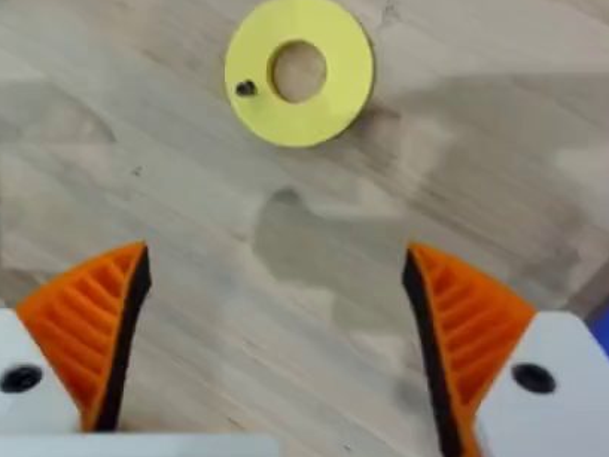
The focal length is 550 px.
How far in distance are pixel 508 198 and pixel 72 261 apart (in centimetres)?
30.2

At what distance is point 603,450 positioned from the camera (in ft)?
0.34

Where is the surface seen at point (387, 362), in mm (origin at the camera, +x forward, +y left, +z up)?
(369, -55, -89)

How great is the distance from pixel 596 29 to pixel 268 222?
21.6cm

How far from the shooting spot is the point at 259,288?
1.223ft

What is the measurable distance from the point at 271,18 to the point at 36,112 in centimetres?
18.5

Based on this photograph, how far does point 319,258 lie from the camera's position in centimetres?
36.1

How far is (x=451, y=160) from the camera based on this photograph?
334 millimetres

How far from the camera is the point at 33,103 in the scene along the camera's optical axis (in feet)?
1.22

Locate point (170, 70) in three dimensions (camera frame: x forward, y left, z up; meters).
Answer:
(0.352, 0.089, 0.104)

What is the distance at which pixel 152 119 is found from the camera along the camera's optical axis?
361 mm

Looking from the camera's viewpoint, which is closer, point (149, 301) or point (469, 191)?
point (469, 191)

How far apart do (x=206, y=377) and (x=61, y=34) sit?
0.859ft

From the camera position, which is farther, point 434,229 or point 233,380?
point 233,380

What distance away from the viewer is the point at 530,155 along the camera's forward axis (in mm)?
327

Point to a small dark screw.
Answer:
(246, 90)

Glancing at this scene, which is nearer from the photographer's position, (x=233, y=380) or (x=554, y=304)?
(x=554, y=304)

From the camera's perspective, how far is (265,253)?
36.7 cm
